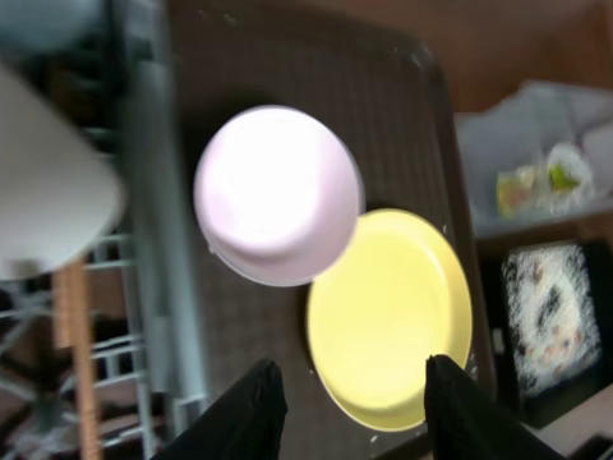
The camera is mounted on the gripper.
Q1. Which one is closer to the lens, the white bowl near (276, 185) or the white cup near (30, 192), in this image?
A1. white cup

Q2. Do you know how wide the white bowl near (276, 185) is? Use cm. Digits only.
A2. 12.4

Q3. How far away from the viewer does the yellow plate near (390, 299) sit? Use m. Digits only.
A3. 0.377

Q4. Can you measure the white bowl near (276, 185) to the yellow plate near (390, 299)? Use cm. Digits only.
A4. 14.5

